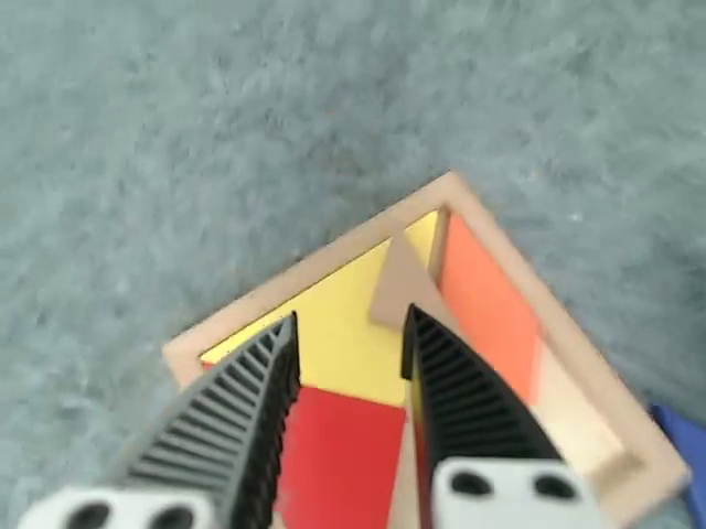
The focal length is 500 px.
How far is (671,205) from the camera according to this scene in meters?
0.187

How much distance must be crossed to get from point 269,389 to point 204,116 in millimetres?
144

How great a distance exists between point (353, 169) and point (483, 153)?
5.1 cm

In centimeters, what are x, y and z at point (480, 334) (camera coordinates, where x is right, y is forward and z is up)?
(4.5, 17.2, -2.4)

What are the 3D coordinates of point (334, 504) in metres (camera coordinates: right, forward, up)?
(-0.005, 0.157, -0.075)

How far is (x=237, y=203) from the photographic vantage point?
0.195 m

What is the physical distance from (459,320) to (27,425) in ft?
0.516

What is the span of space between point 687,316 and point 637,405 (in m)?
0.040

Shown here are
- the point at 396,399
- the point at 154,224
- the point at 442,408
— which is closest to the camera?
the point at 442,408

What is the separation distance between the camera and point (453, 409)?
0.304 feet

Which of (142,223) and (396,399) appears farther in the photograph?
(142,223)

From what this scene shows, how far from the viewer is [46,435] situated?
176 mm

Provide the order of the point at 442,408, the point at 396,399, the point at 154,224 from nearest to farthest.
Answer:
the point at 442,408 → the point at 396,399 → the point at 154,224

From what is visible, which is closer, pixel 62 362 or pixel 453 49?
pixel 62 362

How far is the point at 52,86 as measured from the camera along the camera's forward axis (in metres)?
0.213

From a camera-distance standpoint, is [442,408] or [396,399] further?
[396,399]

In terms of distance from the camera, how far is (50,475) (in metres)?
0.172

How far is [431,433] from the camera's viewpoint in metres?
0.087

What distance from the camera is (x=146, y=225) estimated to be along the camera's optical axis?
7.66 inches

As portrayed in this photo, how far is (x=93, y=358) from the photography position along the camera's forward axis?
182 millimetres

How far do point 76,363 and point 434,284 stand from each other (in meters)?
0.132

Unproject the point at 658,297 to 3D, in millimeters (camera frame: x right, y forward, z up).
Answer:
(109, 178, -11)

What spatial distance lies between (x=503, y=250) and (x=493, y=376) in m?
0.087
